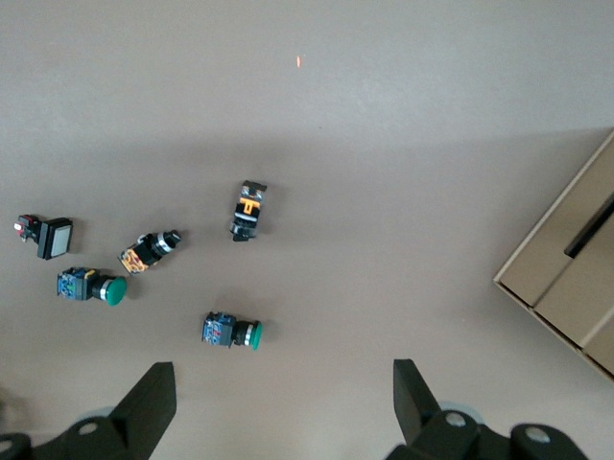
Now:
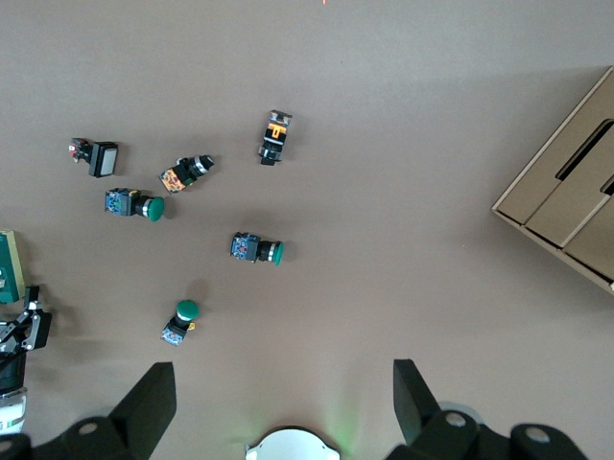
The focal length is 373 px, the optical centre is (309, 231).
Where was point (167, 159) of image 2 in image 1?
[128, 235]
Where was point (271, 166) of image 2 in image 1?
[246, 241]
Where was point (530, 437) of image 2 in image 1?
on the gripper
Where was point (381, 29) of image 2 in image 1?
[362, 92]
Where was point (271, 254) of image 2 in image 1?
[247, 338]
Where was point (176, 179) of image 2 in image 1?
[137, 259]
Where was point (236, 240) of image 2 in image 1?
[208, 323]
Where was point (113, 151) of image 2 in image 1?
[66, 229]
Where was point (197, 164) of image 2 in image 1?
[160, 242]
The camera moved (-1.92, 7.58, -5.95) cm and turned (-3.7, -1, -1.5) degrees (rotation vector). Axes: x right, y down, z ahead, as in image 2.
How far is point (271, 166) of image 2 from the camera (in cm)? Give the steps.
In image 1: (246, 241)
Lens distortion: small
Without the rotation = (246, 241) rotated by (3.7, 1, 1.5) degrees = (253, 215)
Disparity in y = 215 − 166 = 49 px
Pixels from centre = 215 − 231 = -16 px
Depth = (focal length × move down − pixels from centre × move ahead) ÷ disparity = (373 × 7.58 − (-16) × (-5.95)) ÷ 49 = (2827.34 − 95.2) ÷ 49 = 2732.14 ÷ 49 = 55.8 cm
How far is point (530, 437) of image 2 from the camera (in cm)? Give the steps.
In image 1: it moves with the camera, so can't triangulate
Depth by eye ≈ 9.3 cm
